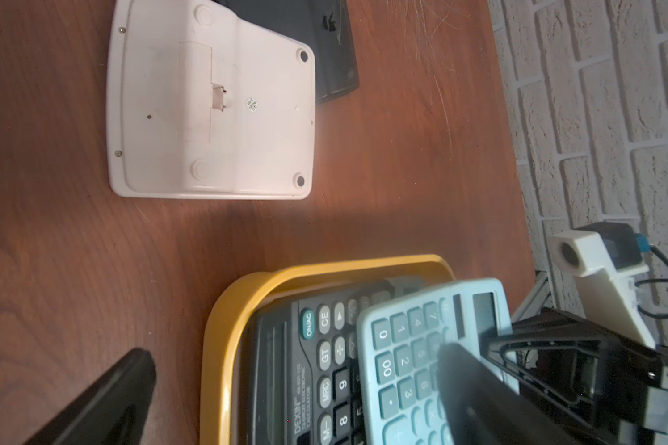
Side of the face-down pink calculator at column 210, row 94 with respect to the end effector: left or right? left
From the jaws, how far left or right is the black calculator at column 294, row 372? 0.2 cm to the left
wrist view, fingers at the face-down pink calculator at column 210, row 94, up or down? up
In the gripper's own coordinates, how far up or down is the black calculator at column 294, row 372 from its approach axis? 8.6 cm down
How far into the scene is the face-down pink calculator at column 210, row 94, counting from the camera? 18.6 cm
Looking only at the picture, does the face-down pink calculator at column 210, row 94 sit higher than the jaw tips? yes
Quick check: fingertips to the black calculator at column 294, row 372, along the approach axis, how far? 5.1 cm
